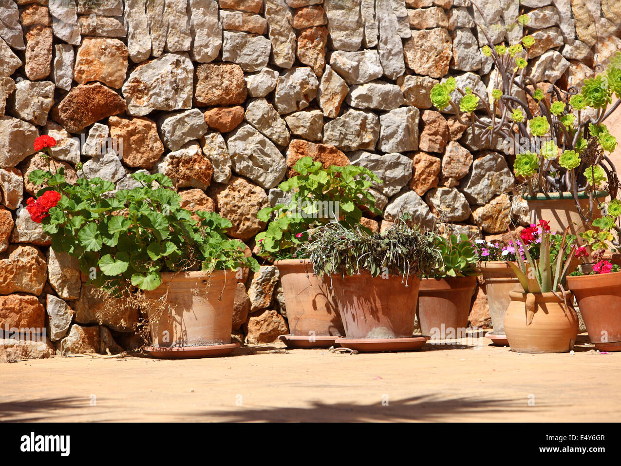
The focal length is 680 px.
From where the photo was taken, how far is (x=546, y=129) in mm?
4456

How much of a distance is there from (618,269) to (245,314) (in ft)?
7.96

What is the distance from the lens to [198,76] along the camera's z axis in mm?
4710

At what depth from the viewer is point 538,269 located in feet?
13.0

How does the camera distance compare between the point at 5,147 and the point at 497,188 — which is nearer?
the point at 5,147

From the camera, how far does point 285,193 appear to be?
487 cm

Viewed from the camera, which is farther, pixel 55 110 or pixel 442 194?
pixel 442 194

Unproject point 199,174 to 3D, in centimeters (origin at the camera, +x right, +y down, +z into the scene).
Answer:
(-76, -40, 465)

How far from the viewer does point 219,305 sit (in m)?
4.08

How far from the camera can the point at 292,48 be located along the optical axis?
194 inches

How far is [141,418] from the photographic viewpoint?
6.98ft

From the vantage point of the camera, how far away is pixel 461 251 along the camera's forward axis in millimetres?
4528

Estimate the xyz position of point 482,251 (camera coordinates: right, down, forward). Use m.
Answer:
(1.19, 0.13, 4.69)

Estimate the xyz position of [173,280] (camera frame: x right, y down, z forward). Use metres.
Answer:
(-0.81, 0.28, 4.00)

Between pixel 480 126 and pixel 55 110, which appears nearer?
pixel 55 110

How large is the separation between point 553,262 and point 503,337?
57 centimetres

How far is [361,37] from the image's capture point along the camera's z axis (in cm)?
510

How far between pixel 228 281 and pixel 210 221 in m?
0.43

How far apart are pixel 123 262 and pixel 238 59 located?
68.7 inches

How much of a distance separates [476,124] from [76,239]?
3.02 meters

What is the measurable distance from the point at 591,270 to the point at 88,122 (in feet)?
10.9
